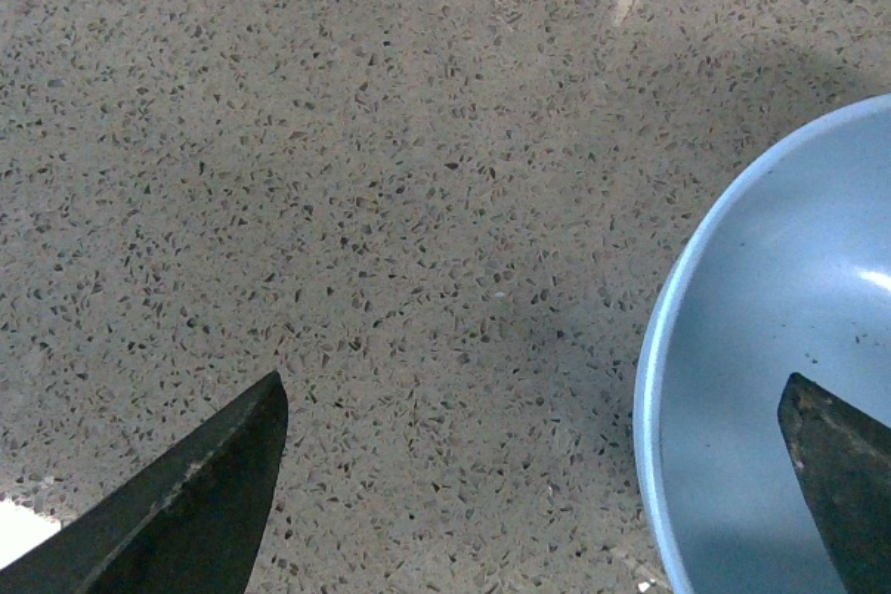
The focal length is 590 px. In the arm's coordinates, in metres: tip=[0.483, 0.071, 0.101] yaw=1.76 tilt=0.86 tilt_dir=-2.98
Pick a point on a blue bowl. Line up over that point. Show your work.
Blue bowl: at (808, 275)
Spot straight below the gripper: (496, 422)
Error right in the picture ≈ 0.087 m
Error up in the picture ≈ 0.040 m
Picture right, in the arm's axes = (cos(yaw), sin(yaw)) = (cos(1.76), sin(1.76)) = (-0.188, 0.982)
Picture up, in the arm's axes = (-sin(yaw), cos(yaw)) = (-0.982, -0.188)
Move = error right · picture right + error up · picture up = 0.087 · (-0.188, 0.982) + 0.040 · (-0.982, -0.188) = (-0.056, 0.078) m
New position = tip + move = (0.483, 0.071) + (-0.056, 0.078) = (0.427, 0.149) m
Length of the move = √((-0.056)² + 0.078²) = 0.096 m
Lined up to begin with (within 0.02 m)? 0.096 ≥ 0.02, so no
